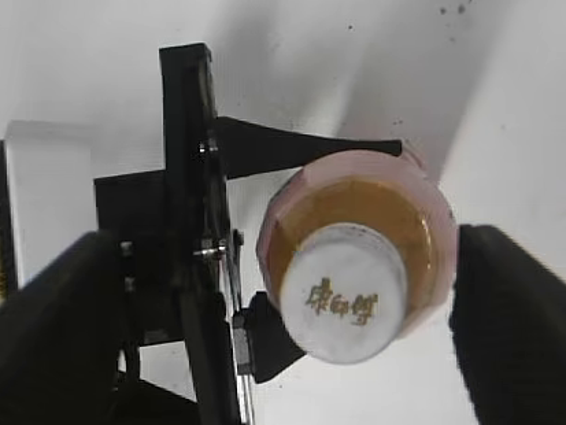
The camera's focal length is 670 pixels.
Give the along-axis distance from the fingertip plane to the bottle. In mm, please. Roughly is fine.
37

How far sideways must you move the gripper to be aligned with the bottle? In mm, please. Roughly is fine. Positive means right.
+17

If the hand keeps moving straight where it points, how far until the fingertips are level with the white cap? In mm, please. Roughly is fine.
25

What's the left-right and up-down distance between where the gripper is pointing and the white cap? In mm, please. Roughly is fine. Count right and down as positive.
[+12, +21]

